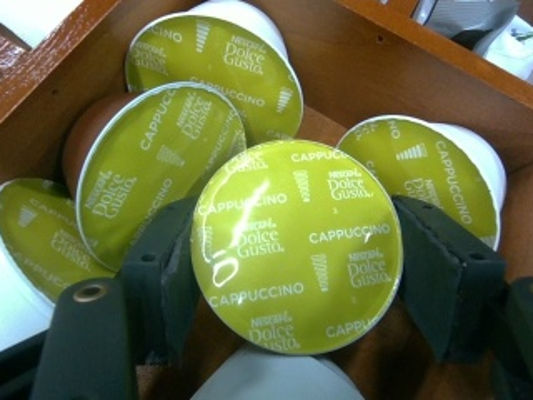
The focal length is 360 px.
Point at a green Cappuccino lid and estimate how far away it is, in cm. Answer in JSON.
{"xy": [297, 235], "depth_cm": 7.7}
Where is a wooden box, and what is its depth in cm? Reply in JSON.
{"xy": [377, 67], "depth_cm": 10.8}
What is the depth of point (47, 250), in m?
0.077
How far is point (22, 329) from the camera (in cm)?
7.0
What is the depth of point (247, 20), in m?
0.103
